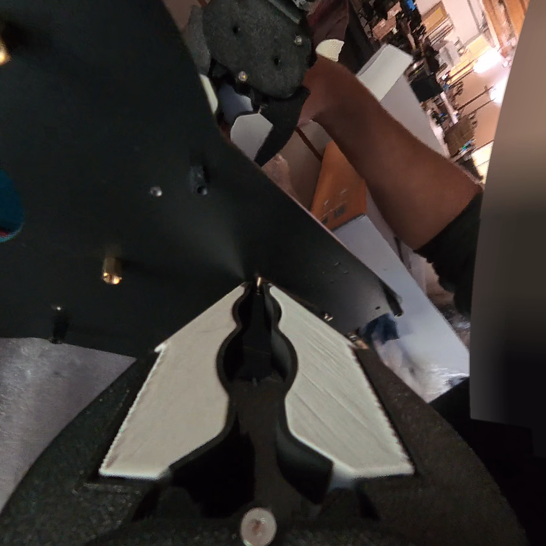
which is deeper the spot at pixel (x=128, y=392) or the spot at pixel (x=515, y=496)

spot at pixel (x=515, y=496)

Between the spot at pixel (x=224, y=85) and the spot at pixel (x=128, y=392), what's the distance in cm? No need to be exact. Number only.

24

Give me the range from the camera to the spot at pixel (x=194, y=393). Use cm. No need to be exact. Number only.

8

depth of the spot at pixel (x=42, y=485)
Use cm. No need to be exact. Number only.

5

I'm wondering how far the spot at pixel (x=194, y=393) is from the spot at pixel (x=515, y=496). Use cm. No need to be exact. Number only.

21

Length of the straight line joining the spot at pixel (x=42, y=485) and the spot at pixel (x=383, y=262) in cm? No need to be exact. Number only.

37

Quick one: depth of the spot at pixel (x=81, y=341) in cm? No need to be exact. Number only.

16

